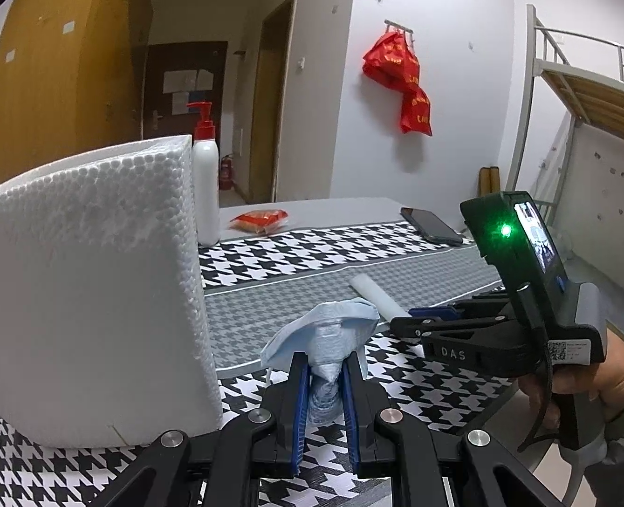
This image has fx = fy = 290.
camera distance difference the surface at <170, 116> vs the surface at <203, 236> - 266 centimetres.
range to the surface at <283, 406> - 8 centimetres.
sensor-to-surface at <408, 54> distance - 118 centimetres.
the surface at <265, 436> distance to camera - 7 centimetres.
